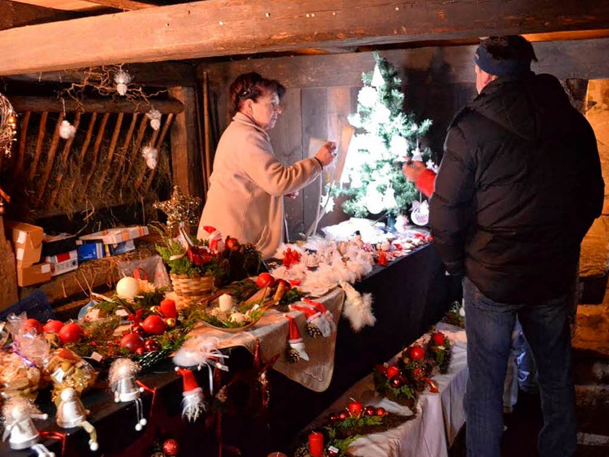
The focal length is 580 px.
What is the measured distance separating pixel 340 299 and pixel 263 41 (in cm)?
109

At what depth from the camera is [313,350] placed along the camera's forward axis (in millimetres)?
2301

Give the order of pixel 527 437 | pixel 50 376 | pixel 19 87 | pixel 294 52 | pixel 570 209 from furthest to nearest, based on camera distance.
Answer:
pixel 294 52
pixel 19 87
pixel 527 437
pixel 570 209
pixel 50 376

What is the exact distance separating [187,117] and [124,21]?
91.6 inches

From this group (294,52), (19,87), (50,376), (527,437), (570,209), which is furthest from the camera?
(294,52)

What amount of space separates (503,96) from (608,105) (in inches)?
86.2

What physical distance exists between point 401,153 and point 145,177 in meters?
2.33

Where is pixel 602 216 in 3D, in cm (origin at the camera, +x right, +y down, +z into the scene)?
(194, -8, 380)

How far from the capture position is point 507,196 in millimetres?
1951

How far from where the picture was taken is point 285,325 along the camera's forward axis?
2141mm

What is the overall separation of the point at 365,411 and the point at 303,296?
1.92 feet

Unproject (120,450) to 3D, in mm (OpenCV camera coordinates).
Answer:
(-501, 603, 1591)

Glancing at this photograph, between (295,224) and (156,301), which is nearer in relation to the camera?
(156,301)

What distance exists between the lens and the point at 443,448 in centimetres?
272

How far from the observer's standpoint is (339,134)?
15.4ft

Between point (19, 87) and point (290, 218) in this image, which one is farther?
point (290, 218)

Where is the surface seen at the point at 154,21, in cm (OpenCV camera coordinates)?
(-63, -86, 243)

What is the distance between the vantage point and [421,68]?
399 cm

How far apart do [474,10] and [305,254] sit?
1.46 metres

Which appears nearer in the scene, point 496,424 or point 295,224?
point 496,424

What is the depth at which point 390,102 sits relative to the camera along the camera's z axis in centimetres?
377

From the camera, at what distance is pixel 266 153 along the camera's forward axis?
2.93m

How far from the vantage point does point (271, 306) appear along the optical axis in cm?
224
